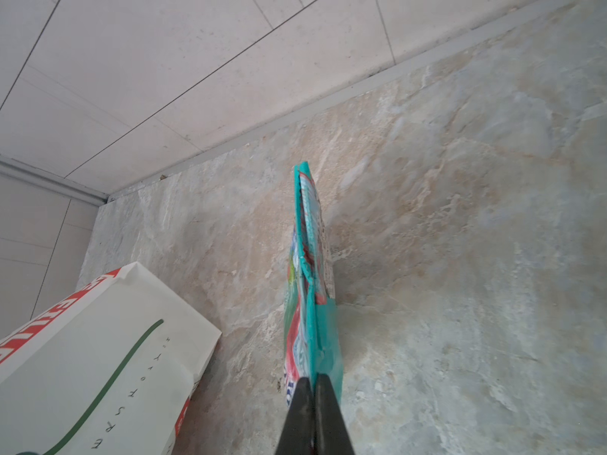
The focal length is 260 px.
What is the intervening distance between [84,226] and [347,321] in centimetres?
73.2

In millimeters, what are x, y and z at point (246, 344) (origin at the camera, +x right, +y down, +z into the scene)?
(-59, 115, 261)

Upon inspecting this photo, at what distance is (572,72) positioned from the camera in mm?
172

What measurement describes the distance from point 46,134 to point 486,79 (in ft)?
2.096

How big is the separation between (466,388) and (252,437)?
186 millimetres

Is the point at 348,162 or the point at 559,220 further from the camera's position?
the point at 348,162

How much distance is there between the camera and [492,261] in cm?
16.3

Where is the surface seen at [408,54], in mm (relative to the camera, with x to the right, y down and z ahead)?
(108, -164, 268)

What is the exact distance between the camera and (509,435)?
0.132 metres

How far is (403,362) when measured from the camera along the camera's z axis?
0.173 m

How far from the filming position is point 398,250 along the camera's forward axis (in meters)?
0.200

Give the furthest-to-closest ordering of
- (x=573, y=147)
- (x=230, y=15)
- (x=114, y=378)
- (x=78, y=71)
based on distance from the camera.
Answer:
(x=78, y=71), (x=230, y=15), (x=114, y=378), (x=573, y=147)

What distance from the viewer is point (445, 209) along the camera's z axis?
19.0 centimetres

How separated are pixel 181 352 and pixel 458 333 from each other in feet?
0.777

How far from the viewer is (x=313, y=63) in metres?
0.291

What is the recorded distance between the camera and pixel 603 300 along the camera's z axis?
0.425 feet

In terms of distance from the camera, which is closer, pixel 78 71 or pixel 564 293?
pixel 564 293

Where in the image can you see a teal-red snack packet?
(310, 276)
